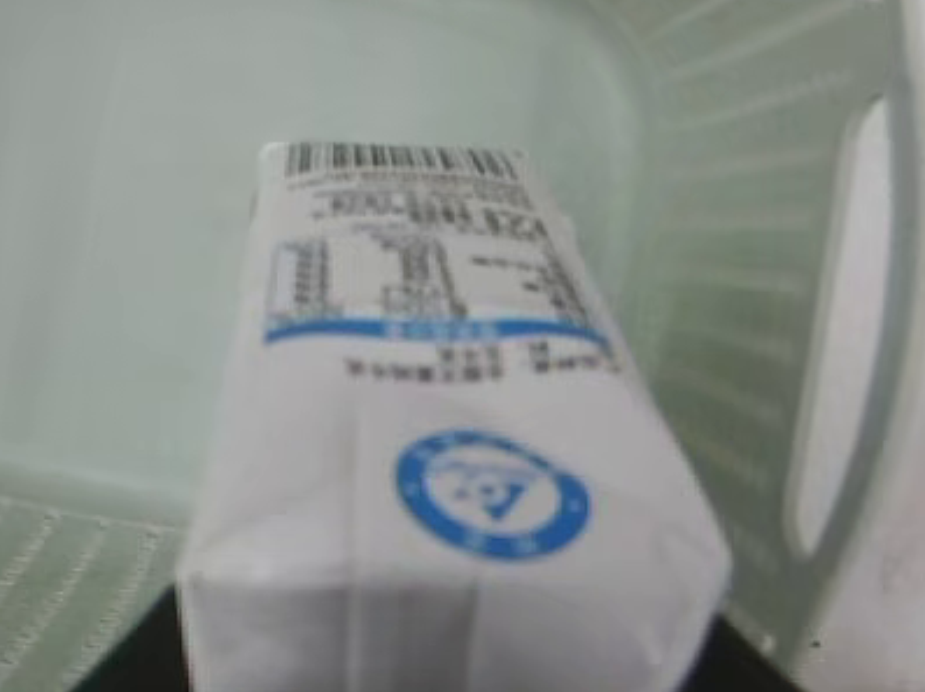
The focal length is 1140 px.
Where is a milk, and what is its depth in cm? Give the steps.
Location: (453, 572)
Endpoints: (185, 553), (728, 553)
Apparent size = 728 − 185 = 543 px
Real size ≈ 3.3 cm
Distance = focal length × real size / apparent size = 1140 × 3.3 / 543 = 6.9 cm
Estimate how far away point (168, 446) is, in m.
0.25
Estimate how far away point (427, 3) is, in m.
0.24
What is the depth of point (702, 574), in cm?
7.0
